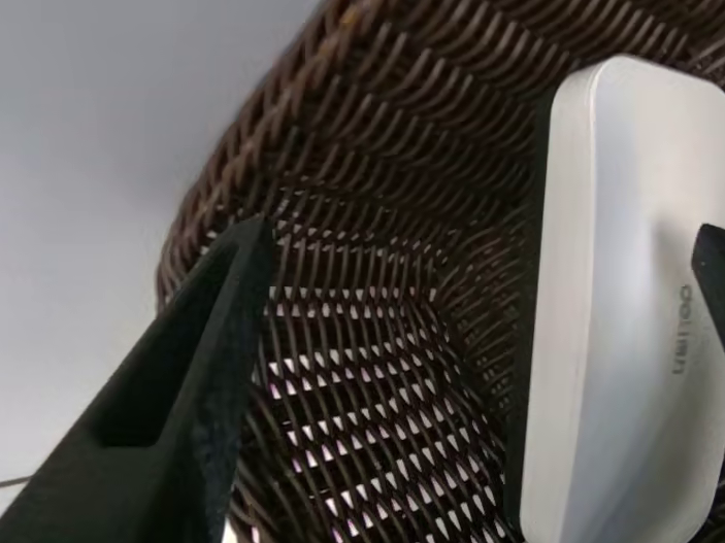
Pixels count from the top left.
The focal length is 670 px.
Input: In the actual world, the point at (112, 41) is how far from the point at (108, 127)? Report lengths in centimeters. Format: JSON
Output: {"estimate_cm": 2.9}
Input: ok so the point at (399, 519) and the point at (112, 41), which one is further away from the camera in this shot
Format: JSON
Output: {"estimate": "point at (399, 519)"}
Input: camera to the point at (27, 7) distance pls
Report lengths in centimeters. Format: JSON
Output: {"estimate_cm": 14.5}
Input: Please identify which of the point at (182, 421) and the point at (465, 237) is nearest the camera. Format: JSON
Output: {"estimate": "point at (182, 421)"}
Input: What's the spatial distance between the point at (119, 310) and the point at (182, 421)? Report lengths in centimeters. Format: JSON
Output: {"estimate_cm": 20.2}
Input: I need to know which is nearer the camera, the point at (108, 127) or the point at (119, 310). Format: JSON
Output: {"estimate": "point at (108, 127)"}
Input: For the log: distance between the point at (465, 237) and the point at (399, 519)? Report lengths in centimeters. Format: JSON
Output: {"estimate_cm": 10.6}
